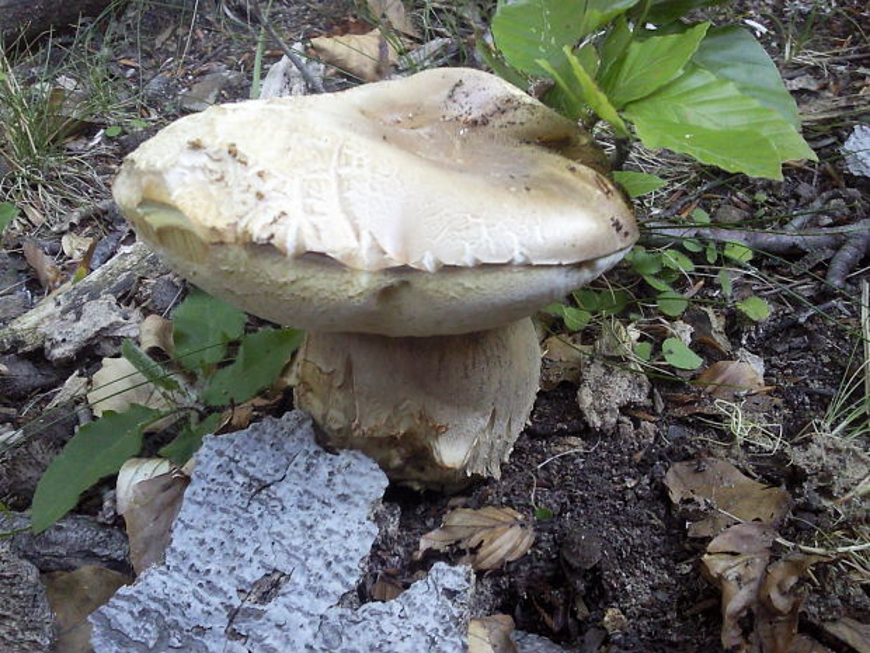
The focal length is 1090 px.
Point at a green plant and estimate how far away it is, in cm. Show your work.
Location: (180, 392)
Endpoints: (31, 510), (295, 330)
Size in the image = sqrt((295 - 31)^2 + (510 - 330)^2) = 320 px
Actual size ≈ 13.1 cm
Depth = focal length * actual size / size in the image = 1090 * 13.1 / 320 = 44.6 cm
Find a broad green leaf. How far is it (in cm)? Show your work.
Location: (717, 125)
Endpoints: (629, 104), (814, 155)
Size in the image = sqrt((814 - 629)^2 + (155 - 104)^2) = 192 px
Actual size ≈ 6.4 cm
Depth = focal length * actual size / size in the image = 1090 * 6.4 / 192 = 36.3 cm
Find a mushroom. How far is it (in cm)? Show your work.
Location: (392, 250)
Endpoints: (135, 153), (543, 305)
Size in the image = sqrt((543 - 135)^2 + (305 - 153)^2) = 435 px
Actual size ≈ 13.9 cm
Depth = focal length * actual size / size in the image = 1090 * 13.9 / 435 = 34.8 cm
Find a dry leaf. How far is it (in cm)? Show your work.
Location: (723, 496)
Endpoints: (665, 482), (787, 510)
Size in the image = sqrt((787 - 665)^2 + (510 - 482)^2) = 125 px
Actual size ≈ 4.9 cm
Depth = focal length * actual size / size in the image = 1090 * 4.9 / 125 = 42.7 cm
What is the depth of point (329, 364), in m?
0.410
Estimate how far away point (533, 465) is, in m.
0.453
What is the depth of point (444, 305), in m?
0.339
